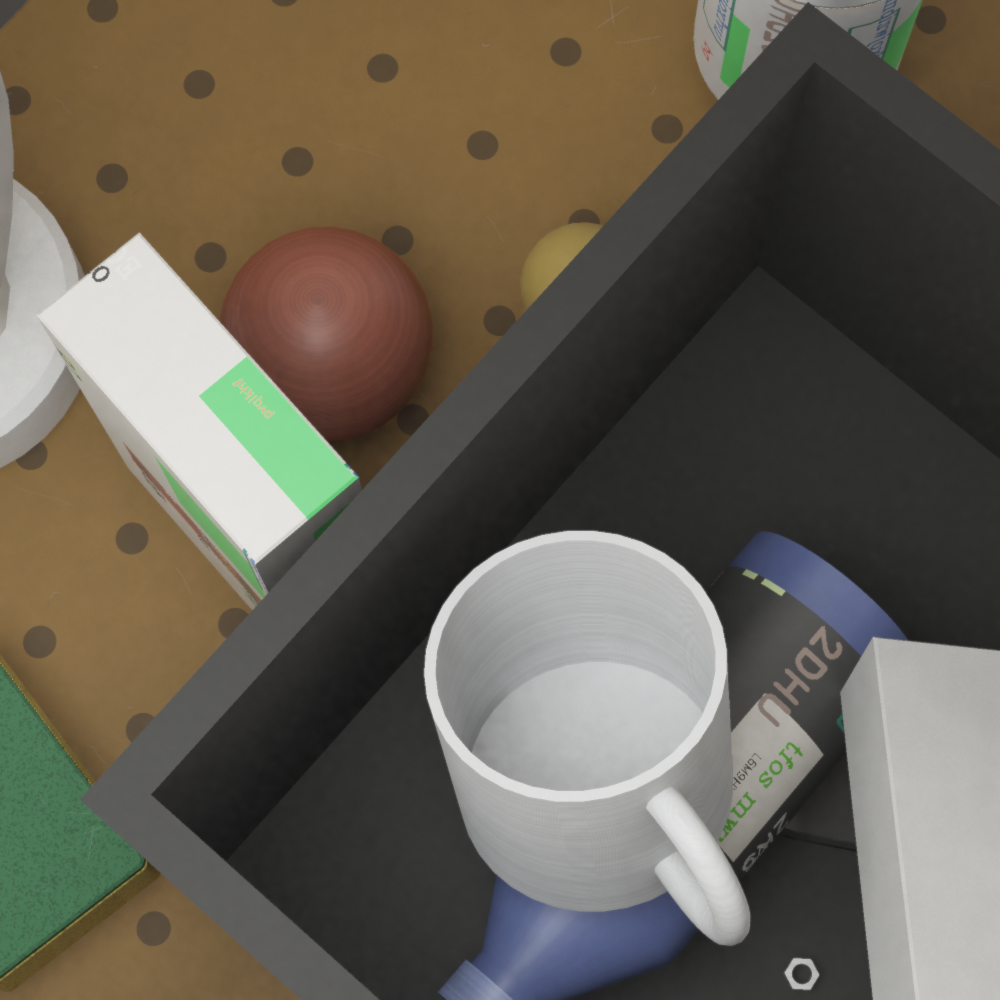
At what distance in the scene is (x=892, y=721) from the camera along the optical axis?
69.1 centimetres

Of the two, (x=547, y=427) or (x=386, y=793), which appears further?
(x=386, y=793)

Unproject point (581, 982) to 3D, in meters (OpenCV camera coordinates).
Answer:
(0.025, 0.146, 0.727)

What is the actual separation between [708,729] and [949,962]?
92 mm

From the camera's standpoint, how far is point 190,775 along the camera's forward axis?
65.2 centimetres

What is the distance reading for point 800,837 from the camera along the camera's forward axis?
0.783 m

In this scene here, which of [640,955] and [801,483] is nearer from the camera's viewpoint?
[640,955]

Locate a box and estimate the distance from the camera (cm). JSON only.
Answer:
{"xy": [198, 419], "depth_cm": 66.0}

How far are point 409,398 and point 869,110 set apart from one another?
19.5cm

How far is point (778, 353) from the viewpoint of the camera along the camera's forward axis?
0.832 meters

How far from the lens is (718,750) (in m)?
0.660

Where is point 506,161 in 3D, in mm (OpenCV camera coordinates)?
(2, -120, 854)

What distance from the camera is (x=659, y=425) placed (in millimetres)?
826

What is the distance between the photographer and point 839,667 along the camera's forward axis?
732mm

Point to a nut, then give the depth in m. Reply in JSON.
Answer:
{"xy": [812, 974], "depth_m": 0.774}

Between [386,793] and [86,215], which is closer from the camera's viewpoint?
[386,793]

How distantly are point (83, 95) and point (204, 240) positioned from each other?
7.1cm

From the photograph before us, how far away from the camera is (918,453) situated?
0.823 meters

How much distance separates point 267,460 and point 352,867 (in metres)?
0.187
